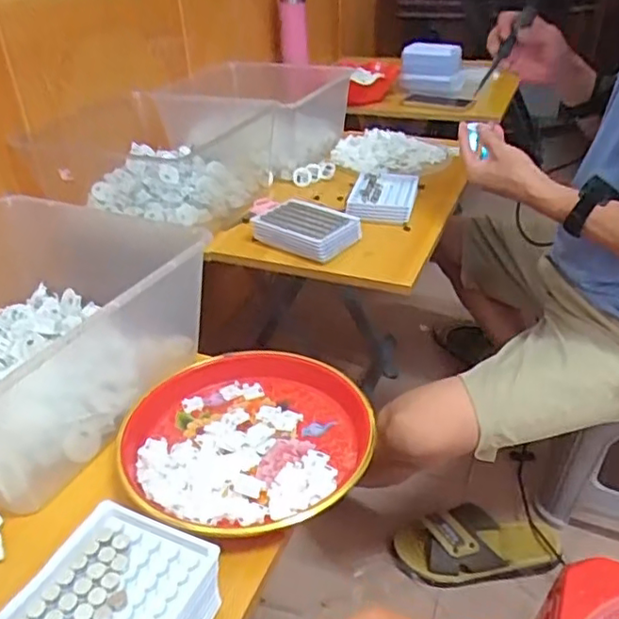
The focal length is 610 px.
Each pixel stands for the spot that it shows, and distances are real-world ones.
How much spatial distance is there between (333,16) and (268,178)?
38.28 inches

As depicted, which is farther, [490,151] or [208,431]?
[490,151]

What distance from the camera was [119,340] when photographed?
0.649m

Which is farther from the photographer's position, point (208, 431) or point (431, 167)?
point (431, 167)

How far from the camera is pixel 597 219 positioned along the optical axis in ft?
2.446

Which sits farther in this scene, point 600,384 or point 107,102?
point 107,102

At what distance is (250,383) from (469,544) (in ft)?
1.773

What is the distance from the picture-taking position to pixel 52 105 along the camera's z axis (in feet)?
2.958

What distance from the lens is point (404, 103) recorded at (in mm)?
1389

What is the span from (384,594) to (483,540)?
181mm

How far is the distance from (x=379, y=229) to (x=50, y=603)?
67.3 centimetres

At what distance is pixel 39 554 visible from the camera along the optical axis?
471mm

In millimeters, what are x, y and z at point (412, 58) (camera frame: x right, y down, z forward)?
(228, -557, 1360)

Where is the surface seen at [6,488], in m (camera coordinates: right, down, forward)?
(-0.244, 0.144, 0.489)

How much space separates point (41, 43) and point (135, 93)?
0.182m

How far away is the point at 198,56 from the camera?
1.399 meters

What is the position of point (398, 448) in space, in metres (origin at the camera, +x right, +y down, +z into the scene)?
(0.109, 0.172, 0.750)

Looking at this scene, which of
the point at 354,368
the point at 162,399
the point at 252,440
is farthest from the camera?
the point at 354,368

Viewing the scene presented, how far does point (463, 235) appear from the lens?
120.5 centimetres

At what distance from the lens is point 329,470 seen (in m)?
0.521

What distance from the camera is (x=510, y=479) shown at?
3.740 ft

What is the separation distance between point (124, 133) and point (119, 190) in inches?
4.99

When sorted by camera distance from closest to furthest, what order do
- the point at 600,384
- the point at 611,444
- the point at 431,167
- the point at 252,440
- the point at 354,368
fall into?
the point at 252,440, the point at 600,384, the point at 611,444, the point at 431,167, the point at 354,368
